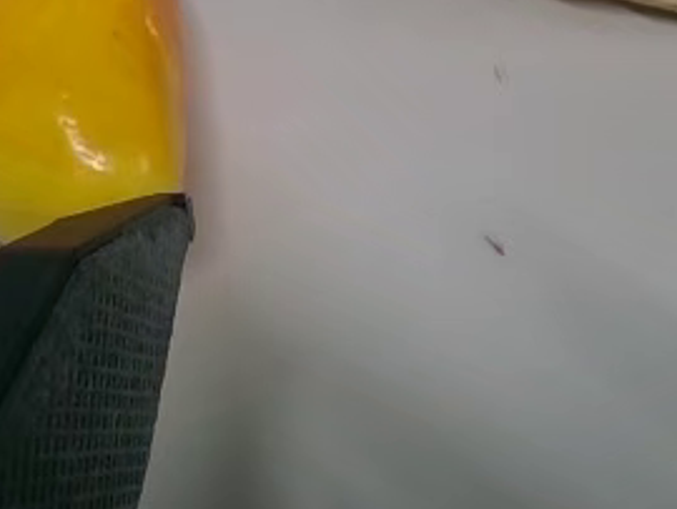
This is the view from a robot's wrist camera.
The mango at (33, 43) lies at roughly 0.16m from the camera.
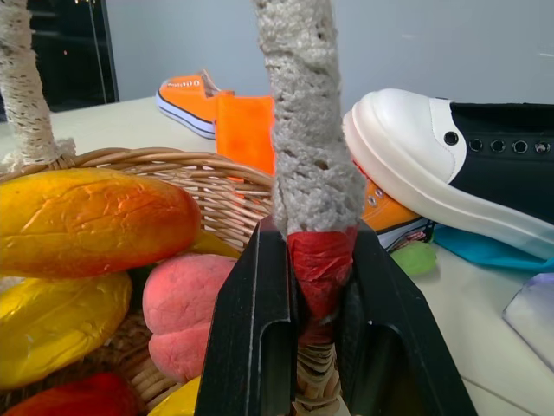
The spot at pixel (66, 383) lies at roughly 0.16m from the camera.
